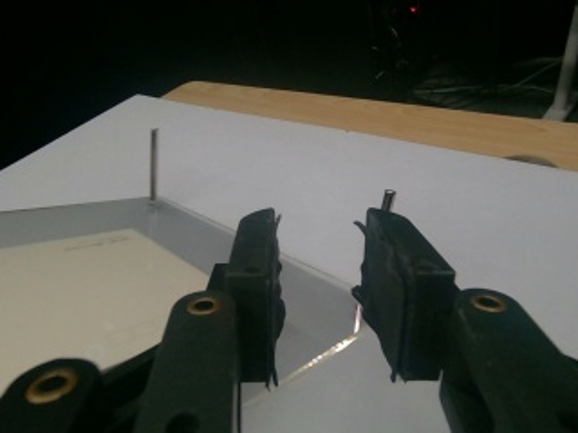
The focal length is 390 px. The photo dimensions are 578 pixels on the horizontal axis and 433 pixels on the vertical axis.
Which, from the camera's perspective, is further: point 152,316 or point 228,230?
point 228,230

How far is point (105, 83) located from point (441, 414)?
1.100 metres

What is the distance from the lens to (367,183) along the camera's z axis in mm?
316

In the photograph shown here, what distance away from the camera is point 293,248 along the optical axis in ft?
0.909

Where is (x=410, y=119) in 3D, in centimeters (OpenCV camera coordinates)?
(12.8, -10.2, 41.4)

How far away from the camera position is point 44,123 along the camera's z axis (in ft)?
3.027

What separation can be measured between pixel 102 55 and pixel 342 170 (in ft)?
3.045

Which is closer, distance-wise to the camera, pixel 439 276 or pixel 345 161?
pixel 439 276

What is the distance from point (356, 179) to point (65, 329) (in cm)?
22.8

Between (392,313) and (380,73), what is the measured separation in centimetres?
179.1

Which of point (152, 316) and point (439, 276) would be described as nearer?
point (439, 276)

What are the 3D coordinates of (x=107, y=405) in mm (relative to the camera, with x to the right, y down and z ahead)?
(-27, 28, 57)

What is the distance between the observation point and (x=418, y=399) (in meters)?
0.183

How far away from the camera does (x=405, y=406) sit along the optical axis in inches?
7.15

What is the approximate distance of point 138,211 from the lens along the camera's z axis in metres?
0.323

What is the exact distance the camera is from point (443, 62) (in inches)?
70.46

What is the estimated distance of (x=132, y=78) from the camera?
1.081 metres

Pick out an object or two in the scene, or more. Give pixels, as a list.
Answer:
- cream sheet (40,298)
